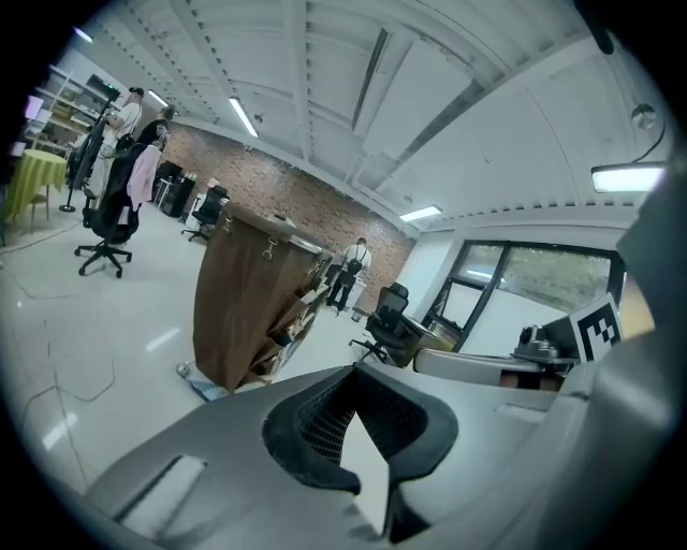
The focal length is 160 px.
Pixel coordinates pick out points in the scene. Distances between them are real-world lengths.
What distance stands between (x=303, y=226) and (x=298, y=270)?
3.33 meters

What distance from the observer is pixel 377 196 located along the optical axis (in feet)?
10.98

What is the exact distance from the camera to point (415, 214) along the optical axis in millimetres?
2687

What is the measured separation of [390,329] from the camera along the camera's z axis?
231.1cm

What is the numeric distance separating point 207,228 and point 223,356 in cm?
333.8

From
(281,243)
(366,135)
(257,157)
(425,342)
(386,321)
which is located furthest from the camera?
(257,157)

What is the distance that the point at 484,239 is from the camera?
7.531 ft

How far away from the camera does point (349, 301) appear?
335.7 centimetres

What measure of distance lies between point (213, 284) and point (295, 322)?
1.176 feet

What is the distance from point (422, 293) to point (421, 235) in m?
1.67

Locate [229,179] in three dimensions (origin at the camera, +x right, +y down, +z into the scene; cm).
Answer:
(-285.1, -235.8, 312.8)

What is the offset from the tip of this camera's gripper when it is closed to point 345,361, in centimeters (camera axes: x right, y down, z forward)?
(-1.3, 94.4, 164.7)

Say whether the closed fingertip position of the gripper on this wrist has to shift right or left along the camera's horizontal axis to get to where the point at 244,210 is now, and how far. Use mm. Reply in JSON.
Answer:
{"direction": "left", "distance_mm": 308}

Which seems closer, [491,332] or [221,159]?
[491,332]

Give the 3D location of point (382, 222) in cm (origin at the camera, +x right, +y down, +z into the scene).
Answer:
(89.2, -127.4, 373.1)

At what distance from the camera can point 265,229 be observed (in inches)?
16.16

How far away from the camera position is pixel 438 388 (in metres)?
0.07

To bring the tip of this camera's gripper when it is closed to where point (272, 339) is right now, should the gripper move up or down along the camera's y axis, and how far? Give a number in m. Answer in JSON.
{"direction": "down", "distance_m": 0.168}

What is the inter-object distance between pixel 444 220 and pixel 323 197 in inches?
109.07

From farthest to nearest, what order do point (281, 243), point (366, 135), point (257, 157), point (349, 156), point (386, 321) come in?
point (257, 157) → point (349, 156) → point (386, 321) → point (366, 135) → point (281, 243)

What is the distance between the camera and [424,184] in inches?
93.47

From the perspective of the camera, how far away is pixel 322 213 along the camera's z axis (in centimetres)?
353.8

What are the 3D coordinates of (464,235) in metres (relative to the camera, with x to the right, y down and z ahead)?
(2.357, -0.798, 2.752)

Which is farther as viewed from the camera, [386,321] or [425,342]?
[386,321]

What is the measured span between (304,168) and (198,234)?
2757 millimetres

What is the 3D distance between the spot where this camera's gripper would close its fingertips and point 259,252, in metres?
0.44
